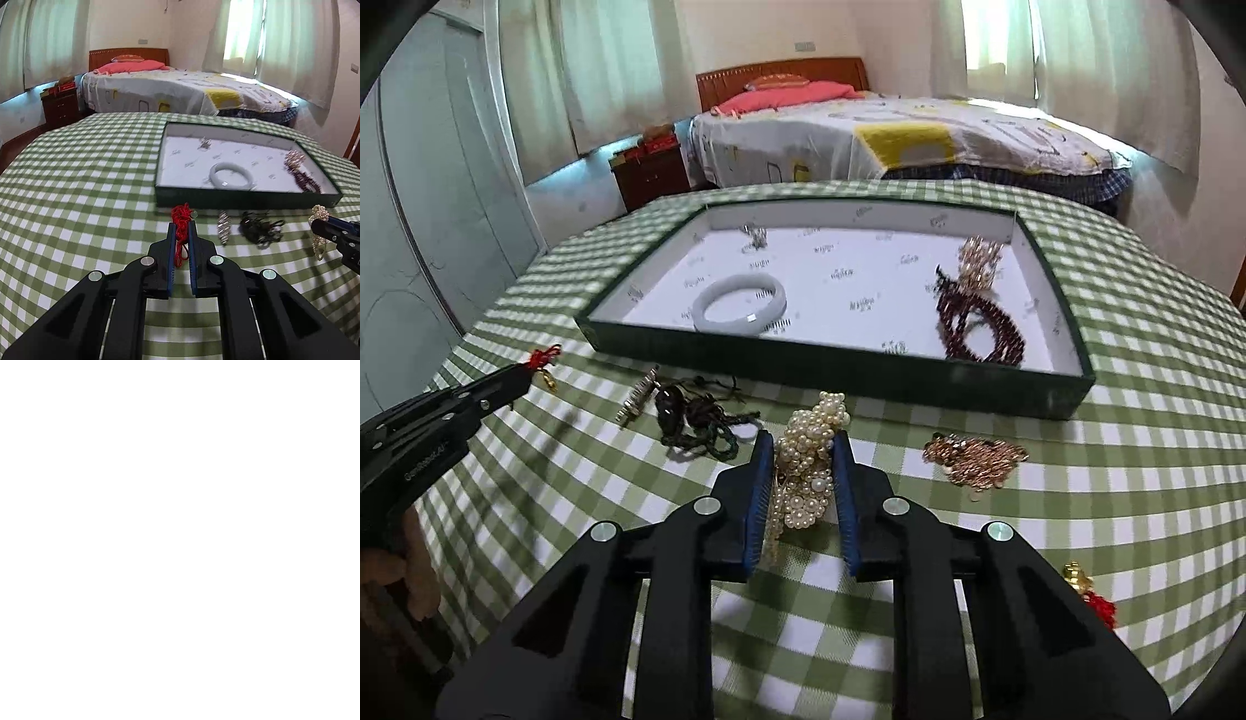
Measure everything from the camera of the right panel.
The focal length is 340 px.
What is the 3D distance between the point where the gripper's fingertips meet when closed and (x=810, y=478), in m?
0.011

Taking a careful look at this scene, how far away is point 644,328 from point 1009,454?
0.209 meters

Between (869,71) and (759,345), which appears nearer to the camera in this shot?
(759,345)

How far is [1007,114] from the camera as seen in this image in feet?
3.346

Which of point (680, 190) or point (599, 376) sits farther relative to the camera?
point (680, 190)

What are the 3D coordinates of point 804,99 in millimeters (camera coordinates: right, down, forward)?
(9, -1577, 1652)

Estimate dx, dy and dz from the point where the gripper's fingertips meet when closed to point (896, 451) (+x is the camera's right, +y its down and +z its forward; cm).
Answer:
(4.3, 0.8, 2.2)

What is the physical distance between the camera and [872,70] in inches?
78.28

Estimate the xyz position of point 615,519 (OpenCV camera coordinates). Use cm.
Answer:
(-9.4, 8.2, 14.0)

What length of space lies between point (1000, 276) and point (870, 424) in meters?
0.175

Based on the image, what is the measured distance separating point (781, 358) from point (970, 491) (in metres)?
0.111

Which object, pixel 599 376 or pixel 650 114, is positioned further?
pixel 650 114

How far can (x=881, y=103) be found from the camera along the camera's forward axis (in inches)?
45.39

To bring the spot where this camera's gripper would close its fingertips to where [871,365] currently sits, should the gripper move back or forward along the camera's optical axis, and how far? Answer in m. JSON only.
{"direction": "forward", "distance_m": 0.026}

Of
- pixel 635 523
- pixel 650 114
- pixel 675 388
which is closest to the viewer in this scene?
pixel 635 523

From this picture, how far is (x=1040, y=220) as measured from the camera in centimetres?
29.7

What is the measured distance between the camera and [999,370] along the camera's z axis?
0.133 metres

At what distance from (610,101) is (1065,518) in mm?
2657

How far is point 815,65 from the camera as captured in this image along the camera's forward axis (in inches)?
76.07

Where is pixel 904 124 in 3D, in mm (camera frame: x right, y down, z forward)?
(197, -451, 526)

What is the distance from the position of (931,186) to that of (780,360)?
0.430 m

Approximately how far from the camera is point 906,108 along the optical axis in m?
0.901

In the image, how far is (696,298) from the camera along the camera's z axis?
0.876ft

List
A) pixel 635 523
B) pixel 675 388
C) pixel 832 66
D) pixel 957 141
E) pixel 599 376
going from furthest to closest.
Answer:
pixel 832 66 → pixel 957 141 → pixel 599 376 → pixel 675 388 → pixel 635 523

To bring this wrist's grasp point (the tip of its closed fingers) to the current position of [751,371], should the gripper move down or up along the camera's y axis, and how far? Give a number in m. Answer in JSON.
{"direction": "up", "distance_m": 0.028}

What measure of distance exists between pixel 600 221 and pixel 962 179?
8.109 feet

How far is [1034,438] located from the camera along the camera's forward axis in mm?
141
